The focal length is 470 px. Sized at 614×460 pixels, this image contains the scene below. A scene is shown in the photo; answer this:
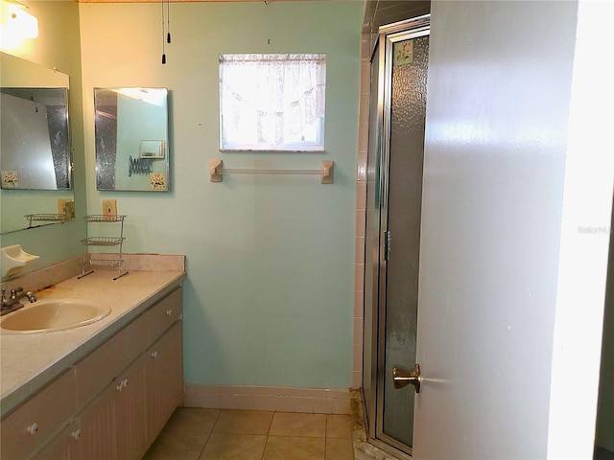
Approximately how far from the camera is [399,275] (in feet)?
7.13

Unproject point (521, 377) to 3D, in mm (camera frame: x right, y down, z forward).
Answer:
(213, 147, 465)

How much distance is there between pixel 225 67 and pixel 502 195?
235 cm

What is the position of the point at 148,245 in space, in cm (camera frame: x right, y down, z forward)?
(-92, 9, 272)

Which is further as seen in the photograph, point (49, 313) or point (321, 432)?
point (321, 432)

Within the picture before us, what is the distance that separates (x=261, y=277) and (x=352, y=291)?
0.53 m

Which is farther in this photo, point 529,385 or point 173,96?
point 173,96

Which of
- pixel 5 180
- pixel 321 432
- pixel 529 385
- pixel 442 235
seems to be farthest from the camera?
pixel 321 432

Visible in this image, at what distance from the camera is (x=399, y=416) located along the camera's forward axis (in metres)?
2.23

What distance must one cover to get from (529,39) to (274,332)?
8.12 ft

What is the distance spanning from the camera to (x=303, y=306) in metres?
2.73

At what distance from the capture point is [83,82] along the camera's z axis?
2623 millimetres

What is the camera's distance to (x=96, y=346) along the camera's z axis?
67.8 inches

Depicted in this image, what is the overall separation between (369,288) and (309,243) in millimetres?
461

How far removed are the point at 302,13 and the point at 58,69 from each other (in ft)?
4.29

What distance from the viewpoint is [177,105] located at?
2.62 m

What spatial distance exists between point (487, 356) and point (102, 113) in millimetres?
2583

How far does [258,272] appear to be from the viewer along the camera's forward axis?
2.72 meters

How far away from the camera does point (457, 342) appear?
72cm

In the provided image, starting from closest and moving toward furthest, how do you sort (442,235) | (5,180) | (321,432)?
(442,235) → (5,180) → (321,432)

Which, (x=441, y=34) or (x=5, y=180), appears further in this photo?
(x=5, y=180)

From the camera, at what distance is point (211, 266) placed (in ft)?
8.95

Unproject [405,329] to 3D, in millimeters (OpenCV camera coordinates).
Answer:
(461, 465, 2189)
